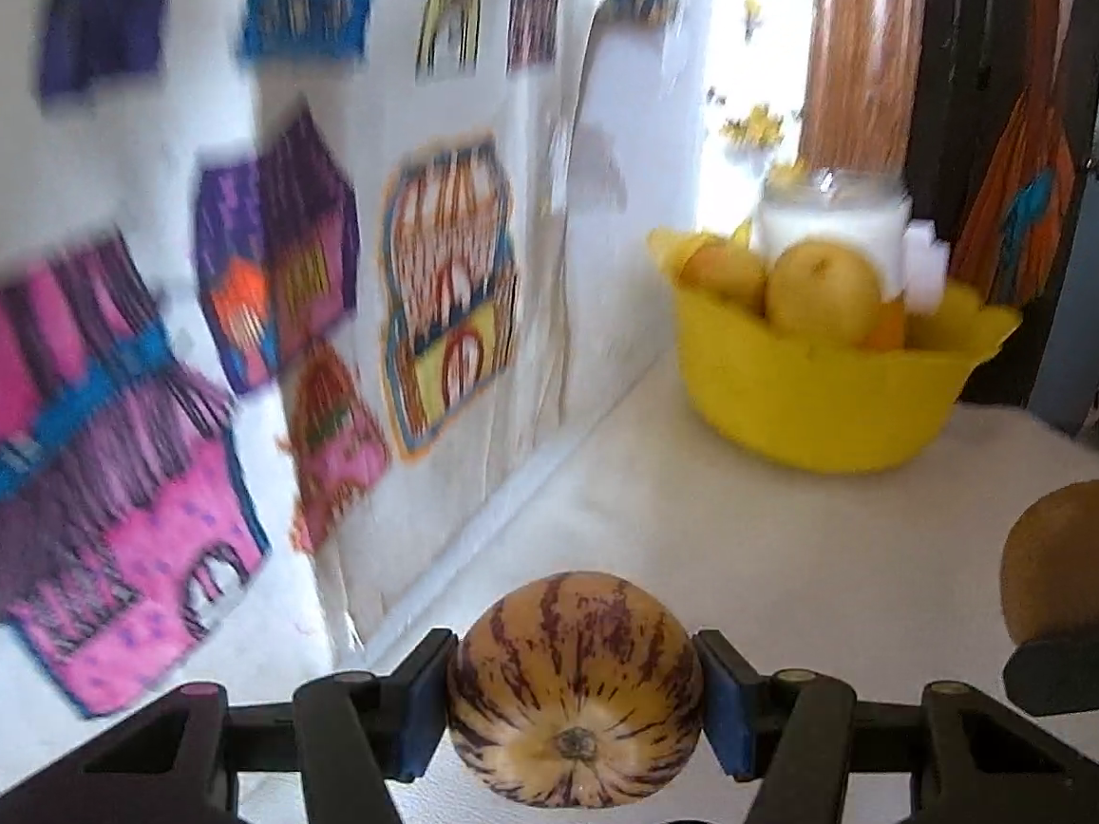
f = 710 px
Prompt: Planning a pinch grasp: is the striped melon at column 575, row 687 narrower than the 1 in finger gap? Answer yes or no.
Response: No.

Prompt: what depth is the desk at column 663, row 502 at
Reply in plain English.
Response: The camera sees the desk at column 663, row 502 at a depth of 14.1 in.

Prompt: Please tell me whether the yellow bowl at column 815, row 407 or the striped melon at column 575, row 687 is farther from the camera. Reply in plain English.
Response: Of the yellow bowl at column 815, row 407 and the striped melon at column 575, row 687, the one sitting further away is the yellow bowl.

